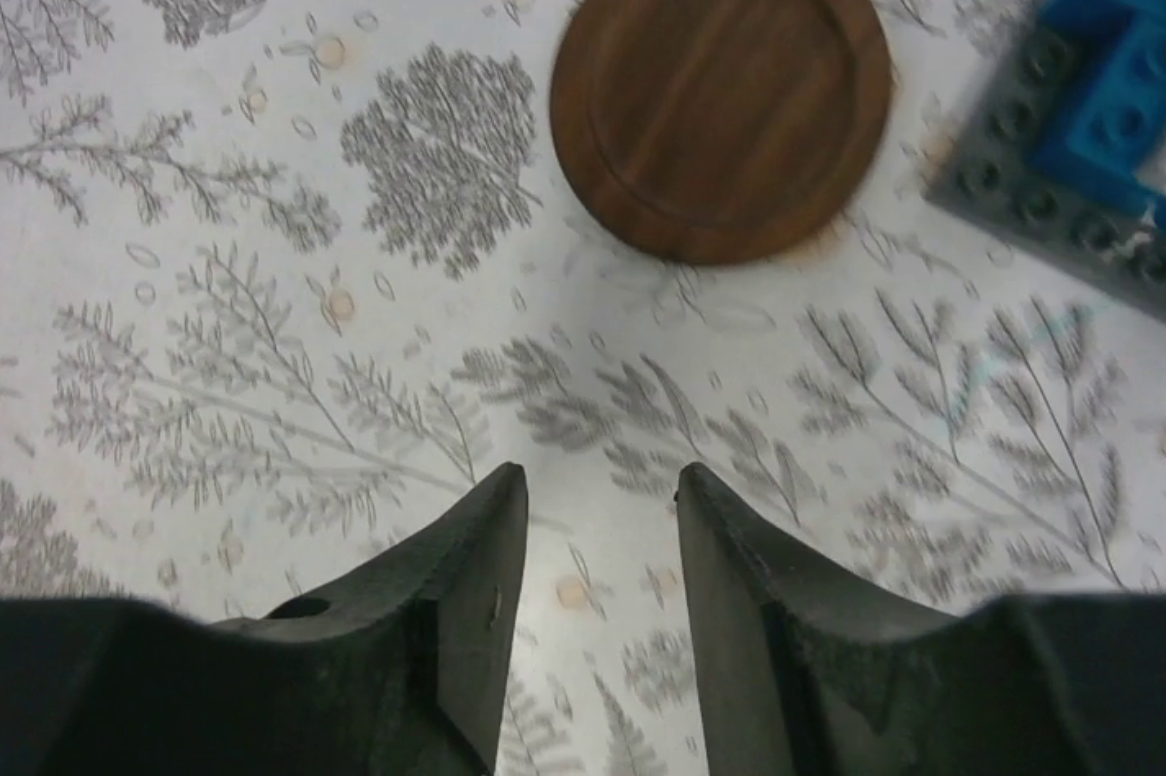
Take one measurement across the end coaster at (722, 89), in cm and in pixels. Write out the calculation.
Real span ≈ 8.8 cm
Opposite edges: (553, 128), (883, 128)
Apparent span = 883 - 553 = 330 px
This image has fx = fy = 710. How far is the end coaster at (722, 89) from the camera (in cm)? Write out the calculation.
Depth = focal length * real span / apparent span = 710 * 8.8 / 330 = 18.9 cm
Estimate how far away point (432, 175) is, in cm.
20.2
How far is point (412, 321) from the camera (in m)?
0.205
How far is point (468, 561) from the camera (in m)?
0.090
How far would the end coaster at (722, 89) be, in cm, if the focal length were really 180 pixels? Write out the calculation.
Depth = focal length * real span / apparent span = 180 * 8.8 / 330 = 4.8 cm
